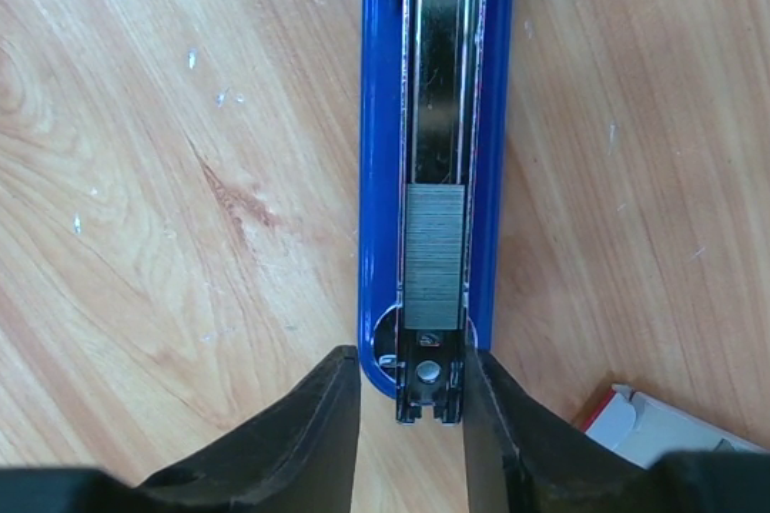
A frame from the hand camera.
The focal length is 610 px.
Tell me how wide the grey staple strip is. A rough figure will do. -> 13 millimeters
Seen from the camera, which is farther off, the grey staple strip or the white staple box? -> the white staple box
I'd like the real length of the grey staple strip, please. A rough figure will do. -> 33 millimeters
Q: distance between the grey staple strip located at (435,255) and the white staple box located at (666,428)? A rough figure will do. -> 96 millimeters
